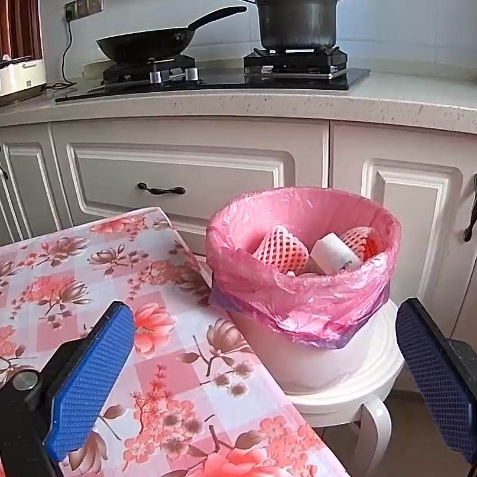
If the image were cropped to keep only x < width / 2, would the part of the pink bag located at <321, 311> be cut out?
yes
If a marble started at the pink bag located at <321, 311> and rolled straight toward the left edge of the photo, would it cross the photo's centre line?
yes
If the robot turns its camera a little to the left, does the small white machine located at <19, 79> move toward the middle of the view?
yes
